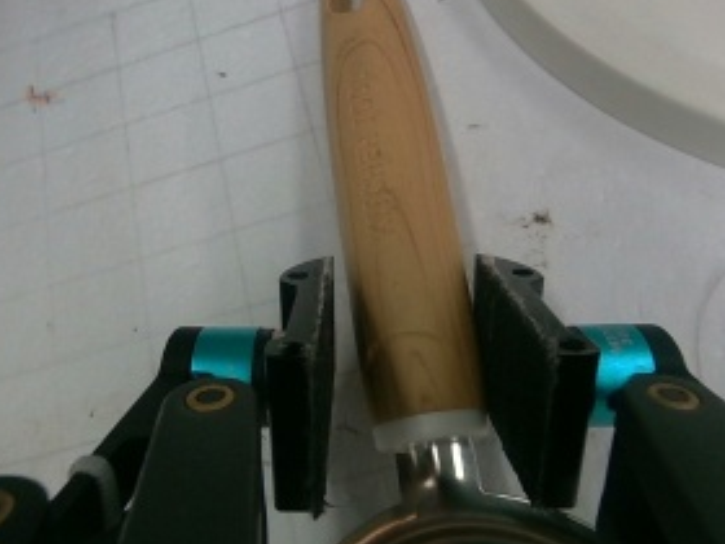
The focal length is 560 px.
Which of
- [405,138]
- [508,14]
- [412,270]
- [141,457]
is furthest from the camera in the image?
[508,14]

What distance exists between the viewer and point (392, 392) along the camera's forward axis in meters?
0.083

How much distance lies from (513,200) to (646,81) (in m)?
0.034

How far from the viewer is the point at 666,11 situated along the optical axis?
11.9 cm

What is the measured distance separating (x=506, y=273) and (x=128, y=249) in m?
0.091

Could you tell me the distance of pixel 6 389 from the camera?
0.411 feet

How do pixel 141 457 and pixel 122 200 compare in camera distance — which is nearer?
pixel 141 457

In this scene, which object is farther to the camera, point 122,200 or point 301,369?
point 122,200

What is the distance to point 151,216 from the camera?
135mm

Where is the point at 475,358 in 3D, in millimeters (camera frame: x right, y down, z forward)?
(17, 13, 86)

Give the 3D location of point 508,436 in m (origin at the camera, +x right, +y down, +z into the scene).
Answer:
(0.020, 0.022, 0.076)

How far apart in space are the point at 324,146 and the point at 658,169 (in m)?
0.073

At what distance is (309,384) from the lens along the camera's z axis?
0.067 metres

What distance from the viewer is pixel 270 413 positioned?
0.068 meters

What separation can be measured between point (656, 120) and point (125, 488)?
0.118 m

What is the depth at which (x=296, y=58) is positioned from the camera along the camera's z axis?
144mm

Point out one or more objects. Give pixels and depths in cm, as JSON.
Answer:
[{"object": "wooden handle", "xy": [400, 218], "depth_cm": 9.9}]

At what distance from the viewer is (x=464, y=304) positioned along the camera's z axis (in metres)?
0.090
